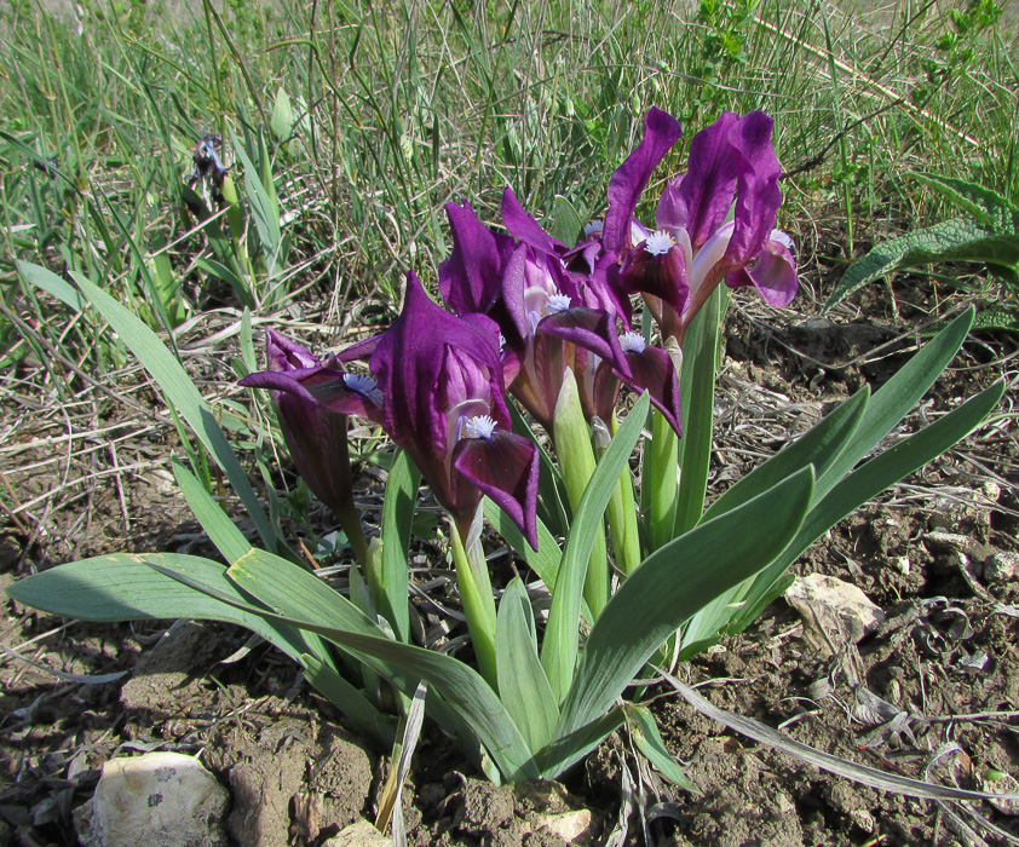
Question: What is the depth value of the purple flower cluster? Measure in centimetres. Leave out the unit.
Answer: 19.3

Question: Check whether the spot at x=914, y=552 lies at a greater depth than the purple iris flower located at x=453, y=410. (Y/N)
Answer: Y.

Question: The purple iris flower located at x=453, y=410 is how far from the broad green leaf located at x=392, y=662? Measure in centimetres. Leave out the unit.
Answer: 5.7

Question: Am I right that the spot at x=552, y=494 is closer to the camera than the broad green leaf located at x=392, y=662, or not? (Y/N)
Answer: N.

